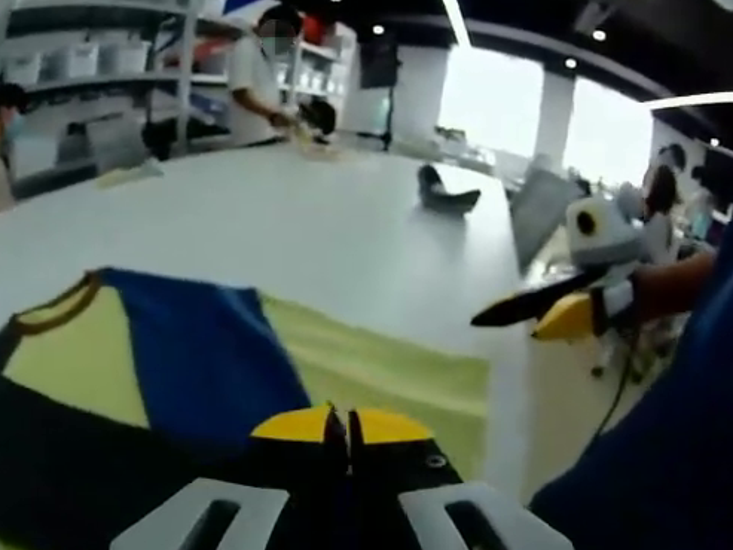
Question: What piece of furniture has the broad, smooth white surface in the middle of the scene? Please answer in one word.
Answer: Table

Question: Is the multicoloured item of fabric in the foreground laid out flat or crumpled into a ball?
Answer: Laid out flat

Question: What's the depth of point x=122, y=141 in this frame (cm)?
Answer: 124.5 centimetres

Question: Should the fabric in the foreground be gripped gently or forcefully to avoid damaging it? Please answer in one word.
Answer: Gently

